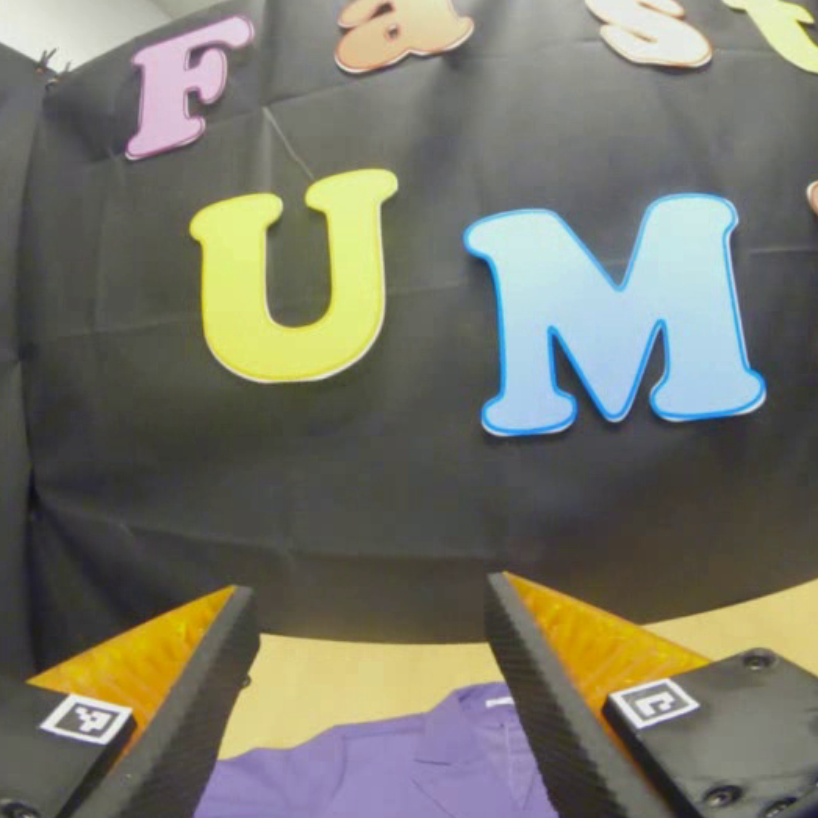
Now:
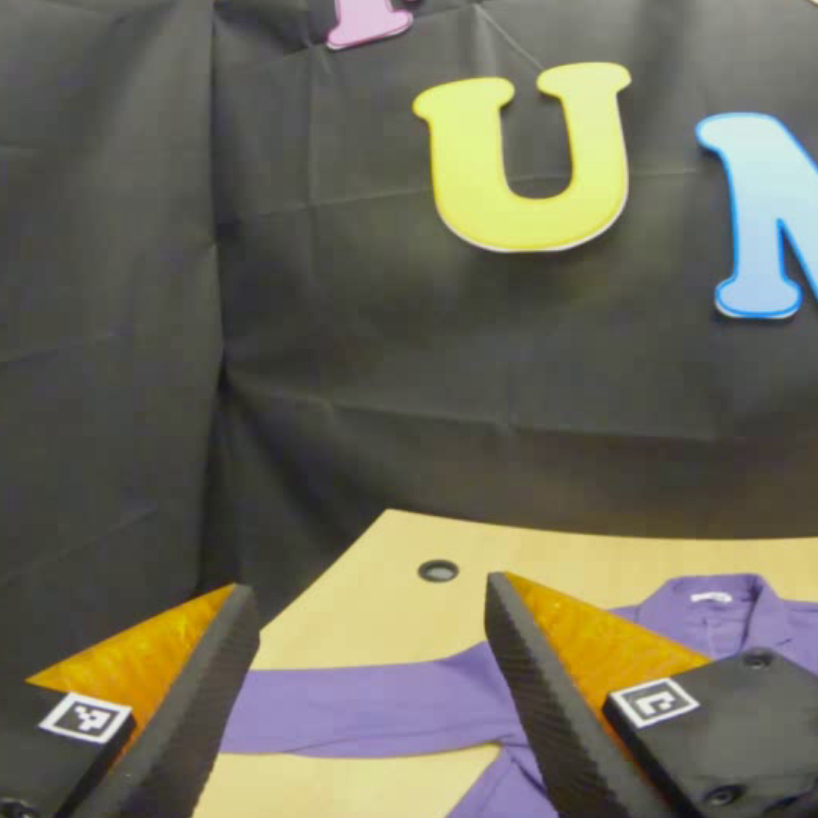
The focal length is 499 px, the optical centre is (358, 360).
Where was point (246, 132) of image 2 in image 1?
[48, 246]
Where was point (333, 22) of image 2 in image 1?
[134, 130]
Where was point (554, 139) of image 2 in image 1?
[317, 260]
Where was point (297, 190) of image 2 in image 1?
[86, 310]
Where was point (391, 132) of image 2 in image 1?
[171, 253]
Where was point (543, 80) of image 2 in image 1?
[311, 193]
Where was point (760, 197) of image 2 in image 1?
[530, 305]
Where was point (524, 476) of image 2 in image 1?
[306, 597]
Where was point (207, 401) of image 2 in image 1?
[17, 518]
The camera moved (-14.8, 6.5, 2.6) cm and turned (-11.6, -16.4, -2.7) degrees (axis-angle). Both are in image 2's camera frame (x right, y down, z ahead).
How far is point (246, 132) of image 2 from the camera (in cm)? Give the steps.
Match in image 1: (48, 246)
Lens distortion: too large to triangulate
Estimated depth ≈ 103.2 cm
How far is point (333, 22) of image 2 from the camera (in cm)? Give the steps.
Match in image 1: (134, 130)
Lens distortion: too large to triangulate
Estimated depth ≈ 88.5 cm
